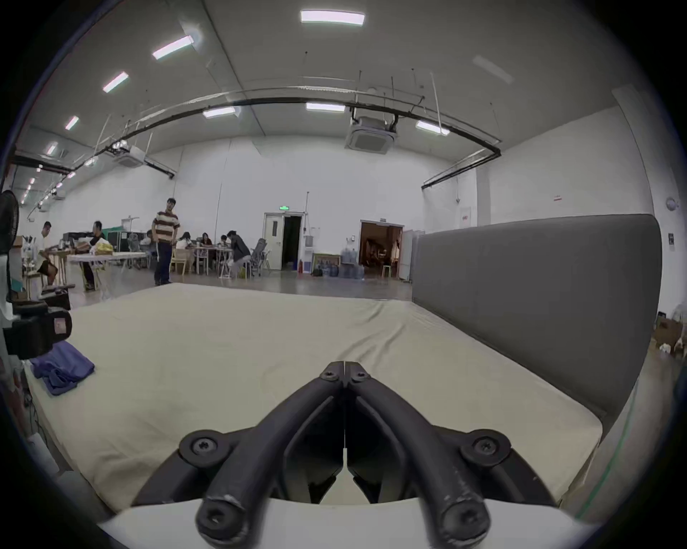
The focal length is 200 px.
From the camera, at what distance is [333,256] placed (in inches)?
266.32

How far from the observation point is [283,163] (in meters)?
6.55

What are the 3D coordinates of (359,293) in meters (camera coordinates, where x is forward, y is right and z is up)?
(4.554, 0.369, -0.421)

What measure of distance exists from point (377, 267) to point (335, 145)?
16.704 feet

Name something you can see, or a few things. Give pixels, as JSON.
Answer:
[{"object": "grey headboard", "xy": [539, 282]}]

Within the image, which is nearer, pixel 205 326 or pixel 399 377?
pixel 399 377

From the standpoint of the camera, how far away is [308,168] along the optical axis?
6682 millimetres

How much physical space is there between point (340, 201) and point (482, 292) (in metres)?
6.83

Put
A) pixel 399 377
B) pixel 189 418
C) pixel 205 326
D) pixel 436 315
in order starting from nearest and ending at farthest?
pixel 189 418 < pixel 399 377 < pixel 205 326 < pixel 436 315

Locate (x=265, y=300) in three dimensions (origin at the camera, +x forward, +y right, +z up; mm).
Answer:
(1190, -479, -161)

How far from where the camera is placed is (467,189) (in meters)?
6.72

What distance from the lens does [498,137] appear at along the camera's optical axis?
4381mm

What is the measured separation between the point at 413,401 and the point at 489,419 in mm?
191

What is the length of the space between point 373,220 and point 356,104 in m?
4.49

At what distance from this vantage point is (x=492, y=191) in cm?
609.9

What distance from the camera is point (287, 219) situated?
7.12 m

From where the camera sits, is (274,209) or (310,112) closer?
(310,112)

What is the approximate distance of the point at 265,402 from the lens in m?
0.36
